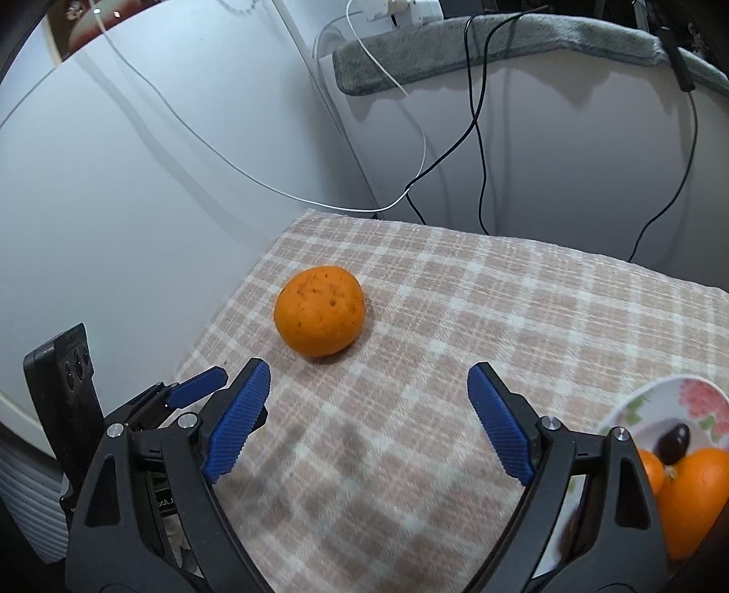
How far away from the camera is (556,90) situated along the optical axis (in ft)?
0.64

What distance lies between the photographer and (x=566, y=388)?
138 millimetres

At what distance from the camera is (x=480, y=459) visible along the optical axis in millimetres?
136

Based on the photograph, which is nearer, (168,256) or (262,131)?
(168,256)

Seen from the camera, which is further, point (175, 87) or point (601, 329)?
point (175, 87)

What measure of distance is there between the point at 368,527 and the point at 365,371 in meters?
0.12

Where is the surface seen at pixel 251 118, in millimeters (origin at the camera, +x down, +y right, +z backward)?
(-219, -149, -292)

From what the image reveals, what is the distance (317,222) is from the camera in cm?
34.8

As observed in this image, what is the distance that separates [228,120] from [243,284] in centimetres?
21.1

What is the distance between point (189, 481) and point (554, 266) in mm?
256

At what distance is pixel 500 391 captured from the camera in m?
0.09

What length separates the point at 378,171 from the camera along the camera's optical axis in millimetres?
457

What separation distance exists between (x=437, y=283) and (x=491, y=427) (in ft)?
0.51

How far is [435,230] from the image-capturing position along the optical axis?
26.5cm

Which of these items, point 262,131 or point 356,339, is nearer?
point 356,339

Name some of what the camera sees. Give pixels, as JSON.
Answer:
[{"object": "flowered plate", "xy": [638, 404]}]

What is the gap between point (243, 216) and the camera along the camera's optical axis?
328 mm

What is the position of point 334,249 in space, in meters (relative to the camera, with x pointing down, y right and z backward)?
(-0.043, -0.036, -0.307)
